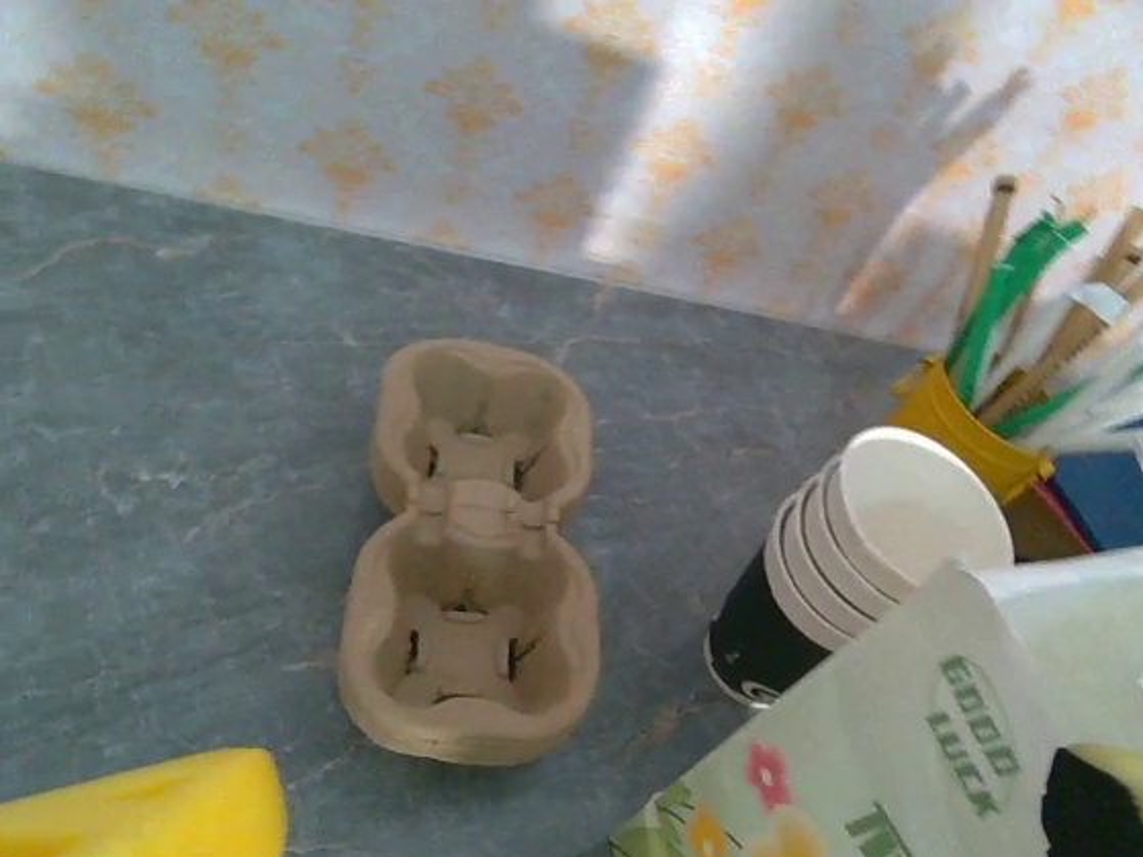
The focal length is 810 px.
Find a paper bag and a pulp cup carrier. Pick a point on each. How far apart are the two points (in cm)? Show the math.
Paper bag: at (900, 819), depth ~ 20.7 cm
Pulp cup carrier: at (469, 551), depth ~ 36.3 cm
Offset in the image plane ~ 15.6 cm
Depth offset = 36.3 - 20.7 = 15.6 cm
Straight-line distance = sqrt(offset in the image plane**2 + depth offset**2) = sqrt(15.6**2 + 15.6**2) = 22.1 cm
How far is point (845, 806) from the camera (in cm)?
22.4
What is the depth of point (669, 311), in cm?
62.2
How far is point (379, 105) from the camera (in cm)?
50.7
